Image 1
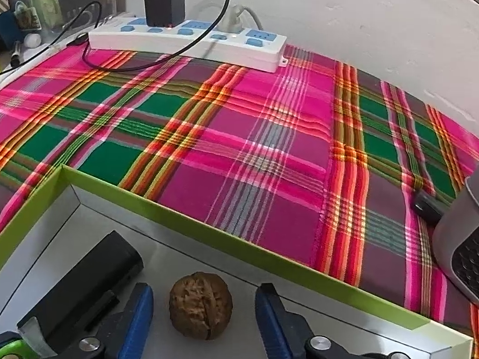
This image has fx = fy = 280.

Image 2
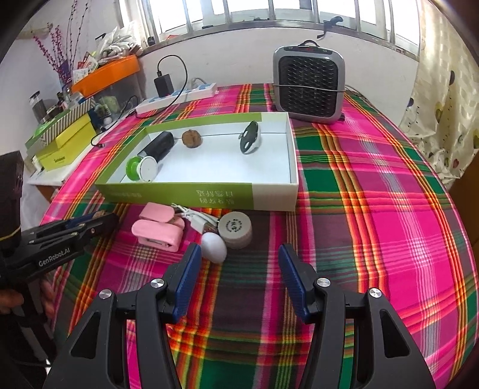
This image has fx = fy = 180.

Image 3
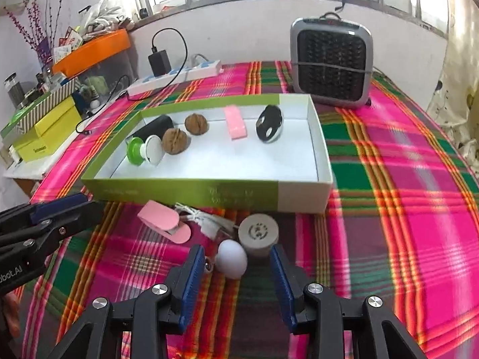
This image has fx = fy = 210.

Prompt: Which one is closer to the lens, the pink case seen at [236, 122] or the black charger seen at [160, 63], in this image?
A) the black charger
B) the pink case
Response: B

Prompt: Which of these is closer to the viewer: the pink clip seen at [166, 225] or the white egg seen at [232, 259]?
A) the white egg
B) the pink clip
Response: A

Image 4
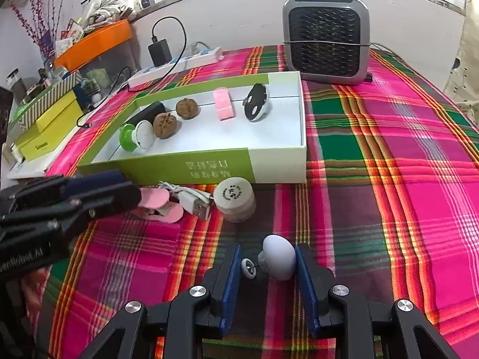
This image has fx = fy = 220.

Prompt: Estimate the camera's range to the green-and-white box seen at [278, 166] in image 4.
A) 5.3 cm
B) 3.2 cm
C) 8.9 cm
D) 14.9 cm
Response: D

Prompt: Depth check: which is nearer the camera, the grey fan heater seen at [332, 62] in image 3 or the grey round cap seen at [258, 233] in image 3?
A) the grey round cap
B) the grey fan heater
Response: A

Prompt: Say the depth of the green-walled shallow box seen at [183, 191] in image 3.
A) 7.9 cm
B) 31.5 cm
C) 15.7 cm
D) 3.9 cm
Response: C

